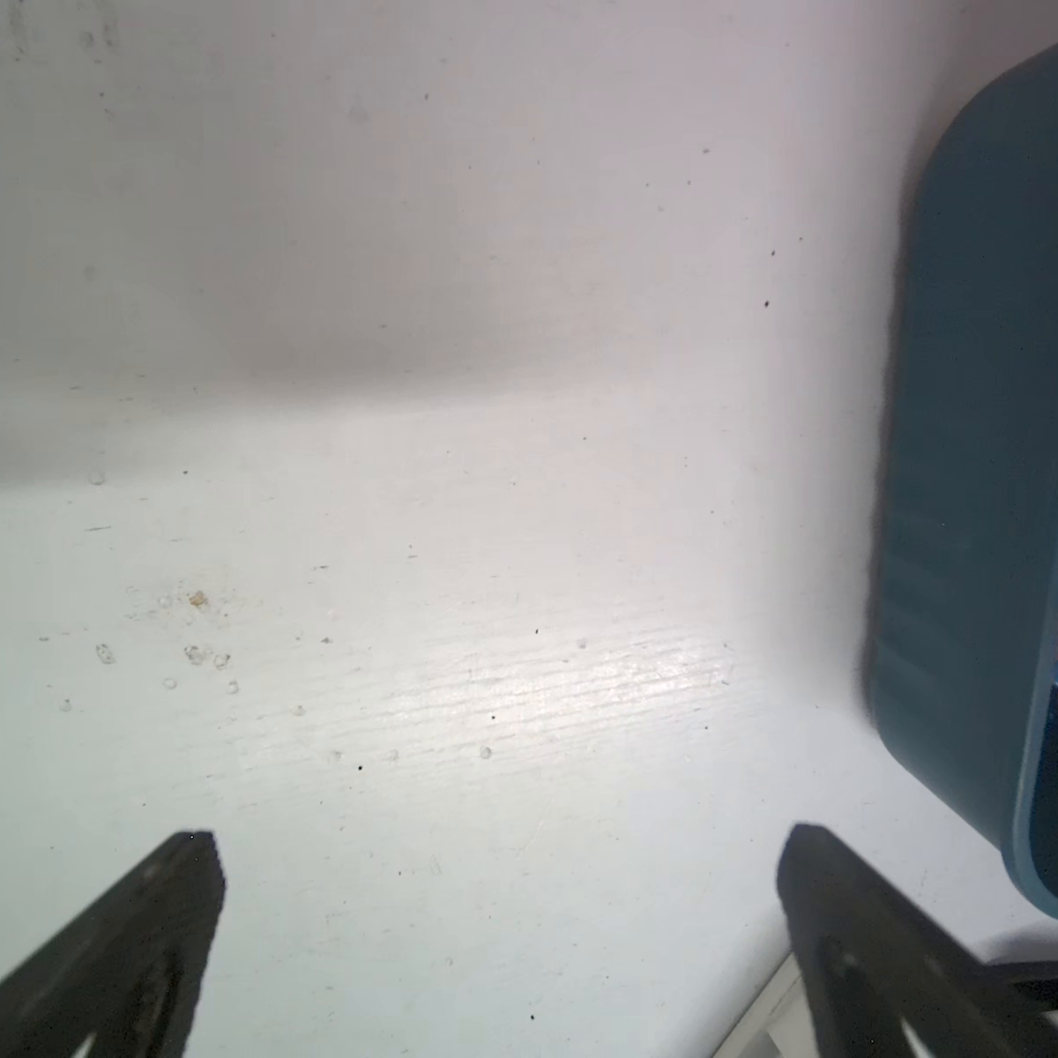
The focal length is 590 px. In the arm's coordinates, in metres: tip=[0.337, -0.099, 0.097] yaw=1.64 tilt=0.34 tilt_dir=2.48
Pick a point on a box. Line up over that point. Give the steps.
Box: pixel (986, 413)
Spot straight below the gripper: (440, 636)
Error right in the picture ~ 0.143 m
Error up in the picture ~ 0.061 m
Picture right, in the arm's axes = (cos(yaw), sin(yaw)) = (cos(1.64), sin(1.64)) = (-0.069, 0.998)
Picture up, in the arm's axes = (-sin(yaw), cos(yaw)) = (-0.998, -0.069)
Move = error right * picture right + error up * picture up = 0.143 * (-0.069, 0.998) + 0.061 * (-0.998, -0.069) = (-0.071, 0.139) m
Goal = tip + move = (0.337, -0.099) + (-0.071, 0.139) = (0.266, 0.040) m
Length of the move = sqrt((-0.071)**2 + 0.139**2) = 0.156 m
Lined up to begin with (within 0.02 m)? 0.156 >= 0.02, so no
